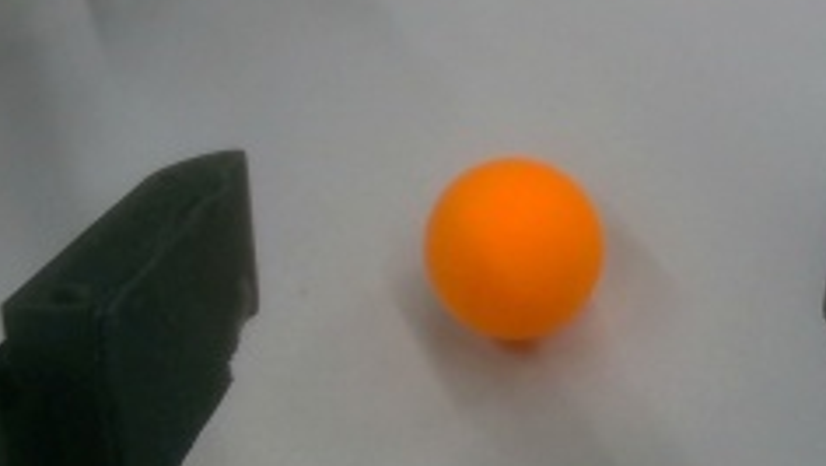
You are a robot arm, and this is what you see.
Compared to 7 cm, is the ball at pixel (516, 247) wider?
No.
